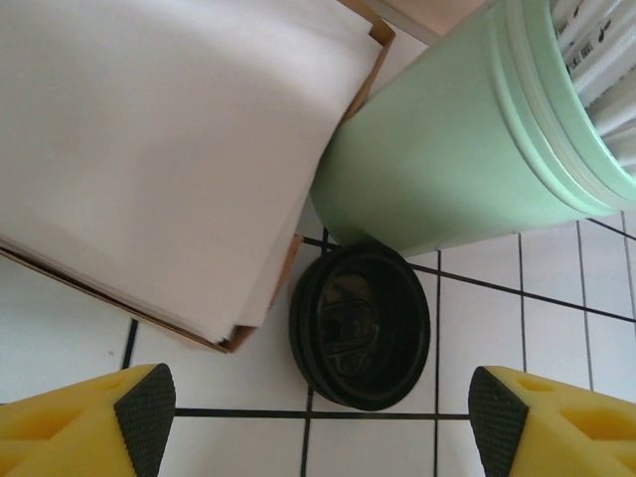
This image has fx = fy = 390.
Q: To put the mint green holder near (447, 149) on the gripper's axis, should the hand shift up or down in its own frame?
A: Up
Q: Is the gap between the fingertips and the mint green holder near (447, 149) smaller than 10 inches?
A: Yes
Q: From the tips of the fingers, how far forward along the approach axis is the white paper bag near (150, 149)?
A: 3.7 inches
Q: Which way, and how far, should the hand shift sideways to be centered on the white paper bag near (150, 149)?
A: Left 2.8 inches
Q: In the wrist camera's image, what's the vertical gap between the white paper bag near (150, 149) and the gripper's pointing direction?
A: Up 1.3 inches
